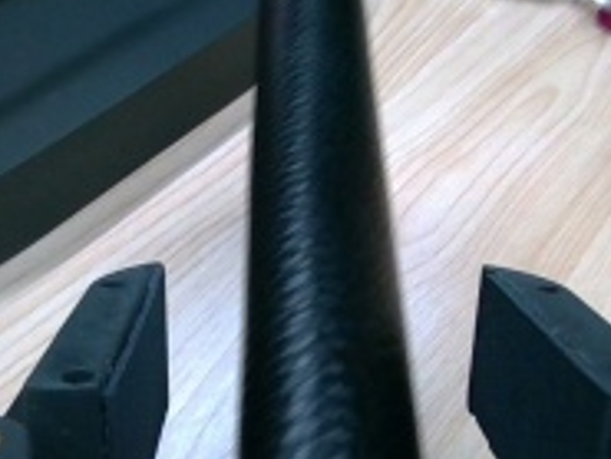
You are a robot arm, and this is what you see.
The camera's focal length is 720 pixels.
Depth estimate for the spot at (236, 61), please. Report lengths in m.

0.271

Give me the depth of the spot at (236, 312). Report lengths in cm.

20.4

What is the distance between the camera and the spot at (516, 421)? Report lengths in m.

0.092

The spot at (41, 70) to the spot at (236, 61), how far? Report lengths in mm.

90

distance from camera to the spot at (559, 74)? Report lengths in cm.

29.0

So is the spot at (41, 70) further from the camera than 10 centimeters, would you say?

yes

